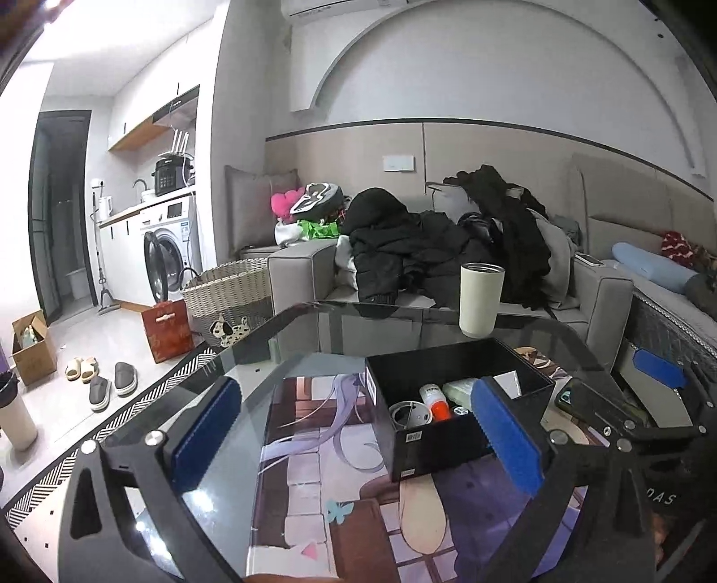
How far is the spot at column 280, row 113 from me, looking through this camera?
A) 3.30 m B) 0.70 m C) 0.32 m D) 1.52 m
Answer: D
Order the spot at column 343, row 131 and the spot at column 137, row 200 by distance to the camera: which is closest?
A) the spot at column 137, row 200 B) the spot at column 343, row 131
Answer: B
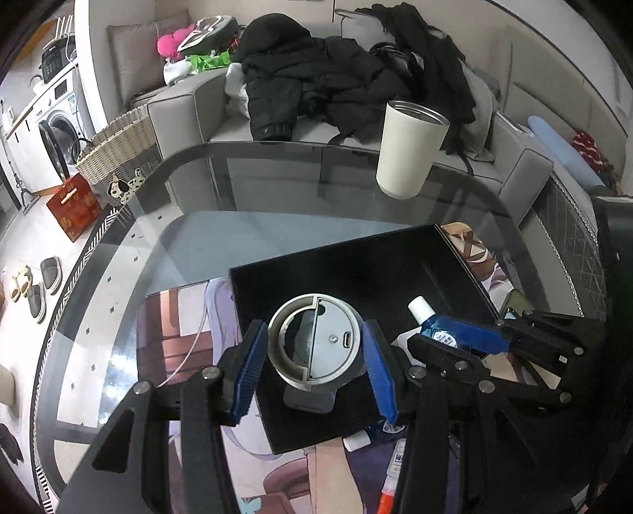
How far is the spot at column 276, row 222 from me, looking through this camera?
A) 0.31 m B) 0.58 m C) 1.11 m D) 0.16 m
Answer: A
Order the spot at column 398, row 219 and the spot at column 415, row 142 by distance to the camera: which is closest?
A) the spot at column 398, row 219 B) the spot at column 415, row 142
Answer: B
